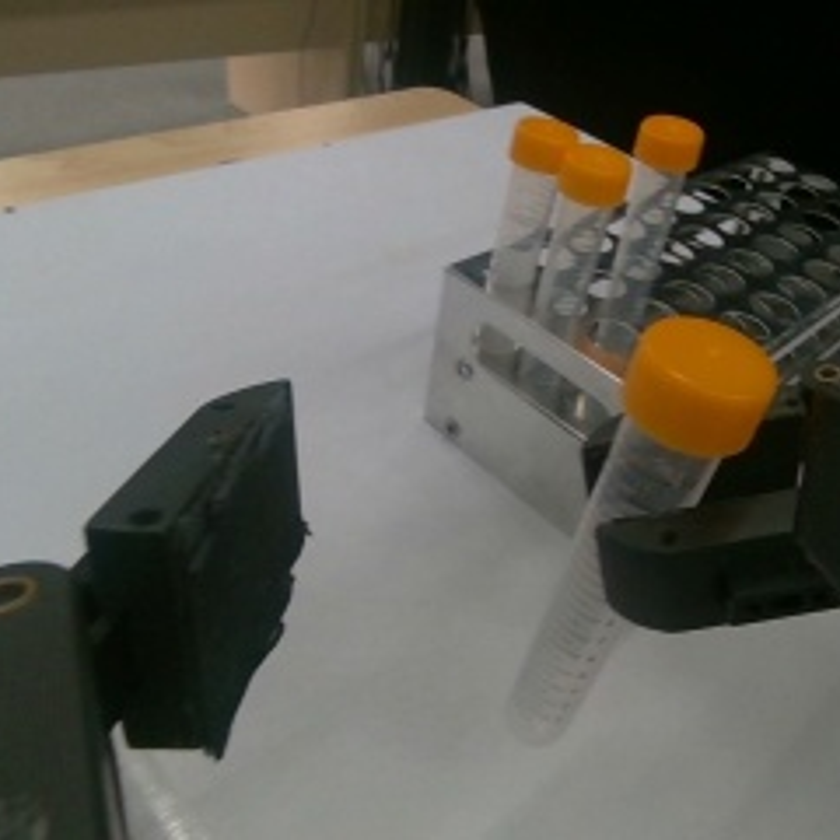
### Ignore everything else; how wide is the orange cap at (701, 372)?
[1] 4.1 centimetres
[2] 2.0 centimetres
[2] 2.0 centimetres

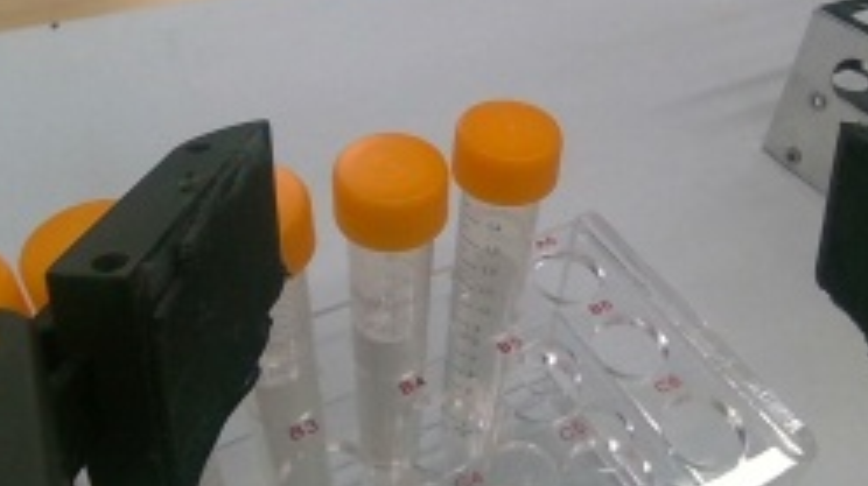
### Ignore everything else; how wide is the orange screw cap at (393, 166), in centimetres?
1.9 centimetres

